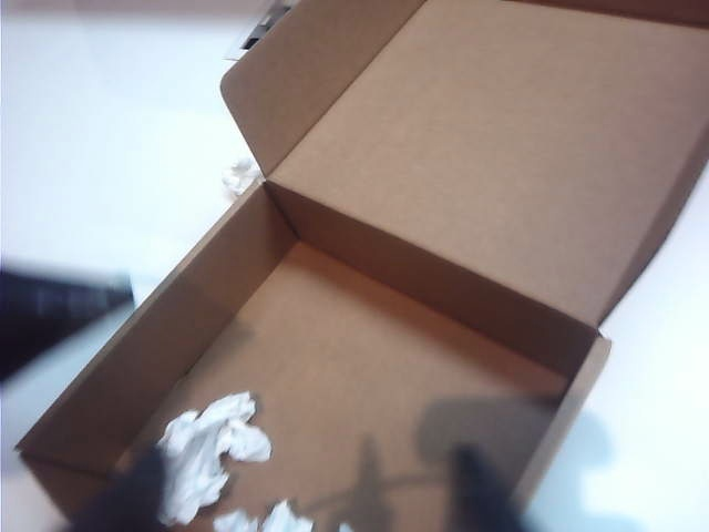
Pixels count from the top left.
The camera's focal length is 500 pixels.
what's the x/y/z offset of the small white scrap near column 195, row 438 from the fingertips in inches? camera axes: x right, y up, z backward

[-2.9, -2.0, -6.3]

